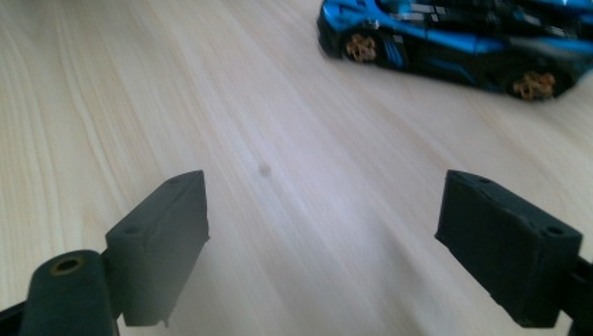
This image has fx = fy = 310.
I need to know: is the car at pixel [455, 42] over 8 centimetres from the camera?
Yes.

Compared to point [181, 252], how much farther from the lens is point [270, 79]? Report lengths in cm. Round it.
10 centimetres.

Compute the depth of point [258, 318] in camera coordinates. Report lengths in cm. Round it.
12 centimetres.

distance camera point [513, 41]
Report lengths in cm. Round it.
15 centimetres.

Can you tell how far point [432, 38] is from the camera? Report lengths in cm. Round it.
15 centimetres.

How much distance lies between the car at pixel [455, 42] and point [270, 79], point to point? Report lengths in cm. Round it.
10 centimetres.

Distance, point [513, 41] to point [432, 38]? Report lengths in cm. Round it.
4 centimetres.

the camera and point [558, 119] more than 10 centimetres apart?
Yes.

